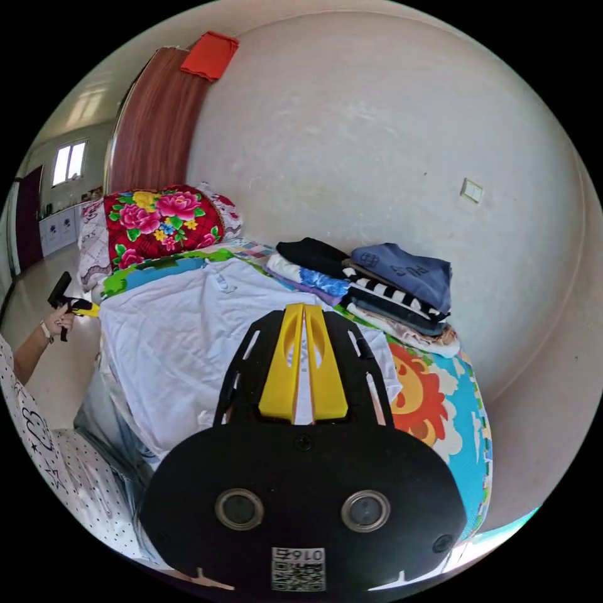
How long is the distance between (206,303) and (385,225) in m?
1.288

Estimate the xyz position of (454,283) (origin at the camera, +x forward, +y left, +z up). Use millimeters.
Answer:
(1072, -1184, 191)

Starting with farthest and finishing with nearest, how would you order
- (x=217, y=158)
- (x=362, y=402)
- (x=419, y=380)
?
(x=217, y=158) > (x=419, y=380) > (x=362, y=402)

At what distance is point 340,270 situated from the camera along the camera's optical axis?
3.121 feet

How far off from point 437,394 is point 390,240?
1084mm

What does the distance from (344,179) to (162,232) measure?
4.588 feet

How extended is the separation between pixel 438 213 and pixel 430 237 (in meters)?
0.192

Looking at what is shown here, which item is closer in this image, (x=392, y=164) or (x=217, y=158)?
(x=392, y=164)

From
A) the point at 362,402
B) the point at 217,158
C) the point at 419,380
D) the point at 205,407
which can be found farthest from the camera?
the point at 217,158

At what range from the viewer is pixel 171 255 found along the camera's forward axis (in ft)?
3.313

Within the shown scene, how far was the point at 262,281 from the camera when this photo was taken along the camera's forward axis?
993 millimetres

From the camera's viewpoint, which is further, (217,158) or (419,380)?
(217,158)

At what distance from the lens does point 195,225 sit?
3.761 feet

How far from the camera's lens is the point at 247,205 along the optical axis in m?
1.517

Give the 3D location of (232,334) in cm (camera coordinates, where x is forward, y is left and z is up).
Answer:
(61.8, 26.4, -9.8)

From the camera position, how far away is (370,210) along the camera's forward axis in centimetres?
116.3

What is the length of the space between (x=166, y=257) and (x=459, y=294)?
220.7cm

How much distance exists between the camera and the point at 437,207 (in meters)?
0.926

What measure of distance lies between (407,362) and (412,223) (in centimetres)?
98.7

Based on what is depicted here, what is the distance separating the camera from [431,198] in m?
0.918

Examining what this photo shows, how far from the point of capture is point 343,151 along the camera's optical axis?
1024 mm

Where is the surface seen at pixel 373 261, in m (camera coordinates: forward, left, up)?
(0.867, -0.369, 0.244)
